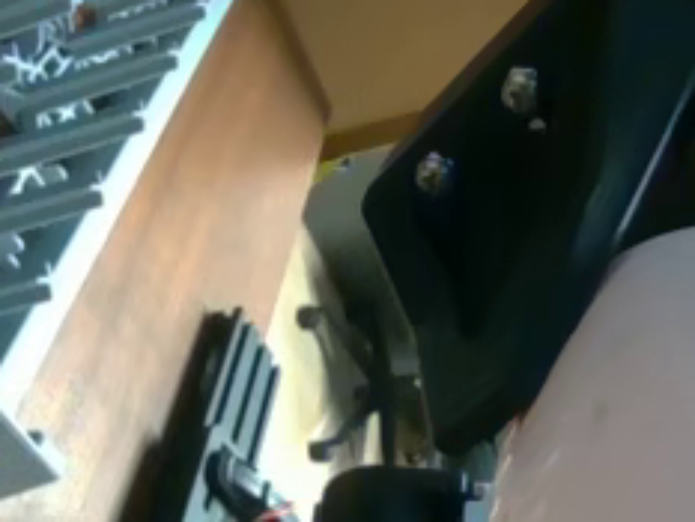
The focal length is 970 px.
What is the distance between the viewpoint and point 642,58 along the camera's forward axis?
0.136 m

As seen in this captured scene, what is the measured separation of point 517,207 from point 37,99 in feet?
1.231

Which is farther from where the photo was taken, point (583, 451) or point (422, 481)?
point (422, 481)

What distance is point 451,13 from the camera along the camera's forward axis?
2.786 feet

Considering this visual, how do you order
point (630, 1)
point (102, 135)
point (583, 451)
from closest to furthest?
point (583, 451), point (630, 1), point (102, 135)

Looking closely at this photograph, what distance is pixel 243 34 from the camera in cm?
77.8

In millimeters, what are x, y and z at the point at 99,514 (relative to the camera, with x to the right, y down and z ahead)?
(-119, 124, 479)

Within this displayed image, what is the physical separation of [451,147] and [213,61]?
57.6 centimetres

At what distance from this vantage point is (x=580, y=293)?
0.122m

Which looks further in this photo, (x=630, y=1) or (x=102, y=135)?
(x=102, y=135)

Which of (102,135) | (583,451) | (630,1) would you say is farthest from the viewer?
(102,135)

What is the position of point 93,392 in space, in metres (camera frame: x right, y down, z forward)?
(-0.124, 0.066, 0.497)

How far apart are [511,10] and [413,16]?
0.086 meters

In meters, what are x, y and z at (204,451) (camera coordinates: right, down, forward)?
(-0.075, 0.103, 0.527)

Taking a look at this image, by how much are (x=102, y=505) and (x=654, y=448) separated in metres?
0.443

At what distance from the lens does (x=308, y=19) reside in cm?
88.1

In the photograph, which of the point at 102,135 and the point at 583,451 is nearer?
the point at 583,451

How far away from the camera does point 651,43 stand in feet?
0.452

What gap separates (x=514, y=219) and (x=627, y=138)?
0.024 metres

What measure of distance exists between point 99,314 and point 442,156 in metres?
0.385

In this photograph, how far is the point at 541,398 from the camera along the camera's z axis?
0.361 ft

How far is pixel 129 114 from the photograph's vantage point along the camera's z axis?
413 mm

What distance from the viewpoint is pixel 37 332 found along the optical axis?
383mm
